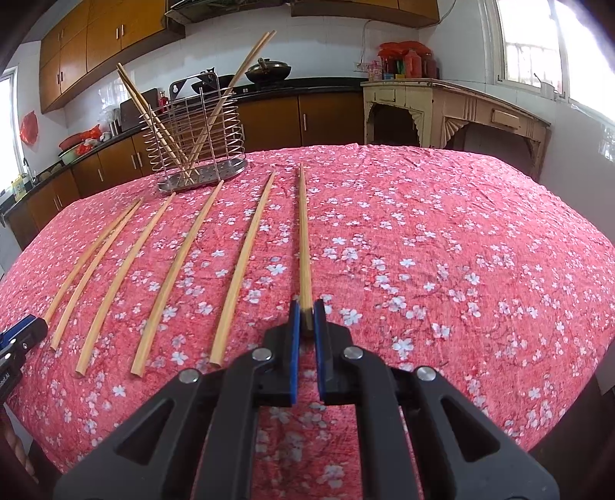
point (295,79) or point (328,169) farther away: point (295,79)
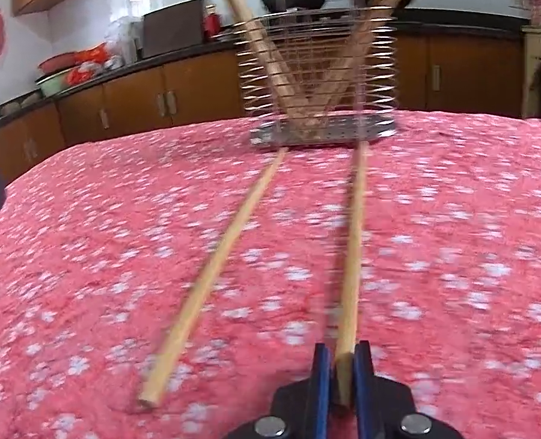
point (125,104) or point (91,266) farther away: point (125,104)
